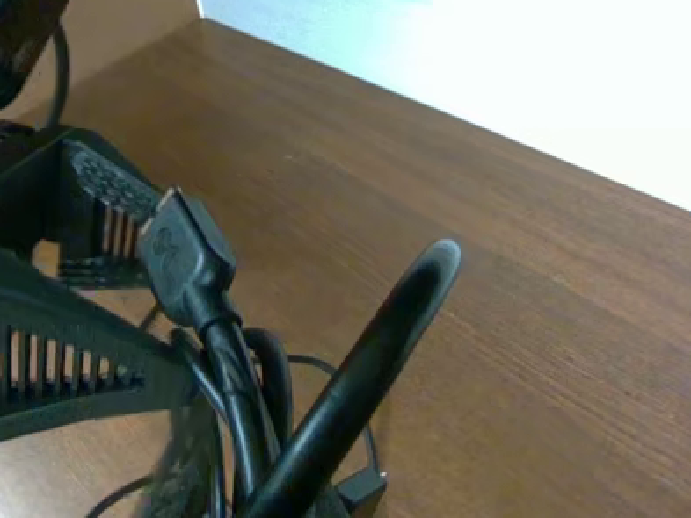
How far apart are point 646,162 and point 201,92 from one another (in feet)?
1.68

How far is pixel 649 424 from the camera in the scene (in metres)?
0.42

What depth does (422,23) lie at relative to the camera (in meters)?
0.63

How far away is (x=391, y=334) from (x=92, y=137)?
0.18 m

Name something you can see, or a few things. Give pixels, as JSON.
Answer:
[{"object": "cables", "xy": [238, 401]}, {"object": "plug", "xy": [180, 250]}]

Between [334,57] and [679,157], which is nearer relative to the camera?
[679,157]

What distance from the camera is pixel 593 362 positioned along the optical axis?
18.04 inches

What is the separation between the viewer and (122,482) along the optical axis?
1.295ft

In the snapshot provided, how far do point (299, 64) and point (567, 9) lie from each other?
0.36 meters

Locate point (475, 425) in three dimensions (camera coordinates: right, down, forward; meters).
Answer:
(0.091, 0.120, 0.424)

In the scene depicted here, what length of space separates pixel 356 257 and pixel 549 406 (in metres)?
0.20

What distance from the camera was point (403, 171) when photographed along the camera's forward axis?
0.62 meters

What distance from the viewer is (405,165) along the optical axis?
62.3cm

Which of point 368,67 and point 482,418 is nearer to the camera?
point 482,418

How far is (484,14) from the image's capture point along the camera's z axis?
22.78 inches

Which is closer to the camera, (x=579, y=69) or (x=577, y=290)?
(x=577, y=290)

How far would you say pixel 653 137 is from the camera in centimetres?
54.4

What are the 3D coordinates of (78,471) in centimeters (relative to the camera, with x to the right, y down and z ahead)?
(-20.0, 16.0, 39.9)
